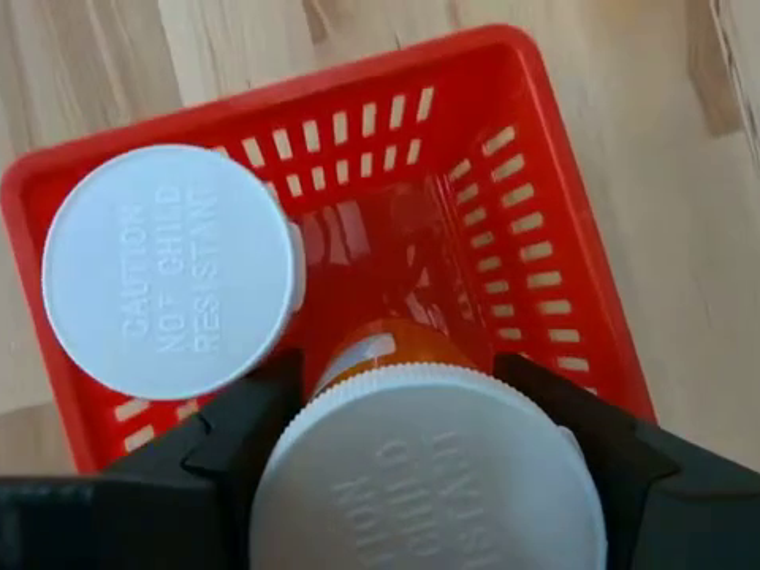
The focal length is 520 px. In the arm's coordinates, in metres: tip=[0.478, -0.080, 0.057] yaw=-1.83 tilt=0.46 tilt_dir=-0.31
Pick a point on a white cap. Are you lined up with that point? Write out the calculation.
White cap: pixel (420, 475)
Going straight down, the gripper lands at: (407, 379)
Offset right in the image: about -0.003 m
Offset up in the image: about -0.009 m
Image right, in the arm's axes = (cos(yaw), sin(yaw)) = (cos(-1.83), sin(-1.83)) = (-0.256, -0.967)
Image up, in the arm's axes = (-sin(yaw), cos(yaw)) = (0.967, -0.256)
Move = offset right * image right + offset up * image up = -0.003 * (-0.256, -0.967) + (-0.009) * (0.967, -0.256) = (-0.008, 0.005) m
New position = tip + move = (0.478, -0.080) + (-0.008, 0.005) = (0.470, -0.075) m
Length of the move = sqrt((-0.008)^2 + 0.005^2) = 0.009 m
Lined up (within 0.02 m)? 0.009 < 0.02, so yes
